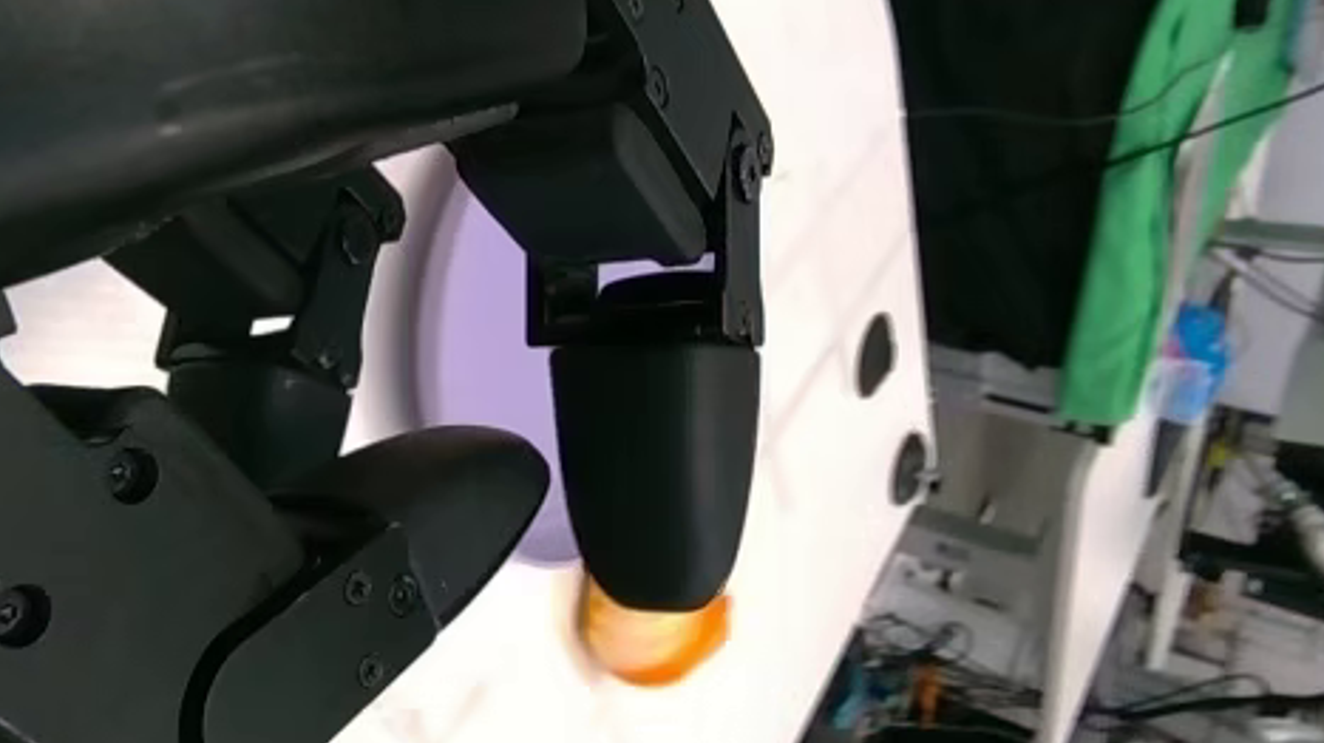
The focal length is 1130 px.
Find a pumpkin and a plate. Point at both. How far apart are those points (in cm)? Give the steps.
Pumpkin: pixel (647, 639), depth ≈ 48.8 cm
Plate: pixel (443, 296), depth ≈ 35.5 cm
Difference in the image plane ≈ 15.7 cm
Depth difference = 48.8 - 35.5 = 13.3 cm
Total distance = √(difference in the image plane² + depth difference²) = √(15.7² + 13.3²) = 20.6 cm
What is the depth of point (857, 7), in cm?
61.8
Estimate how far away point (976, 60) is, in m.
0.926
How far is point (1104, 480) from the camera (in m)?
1.259
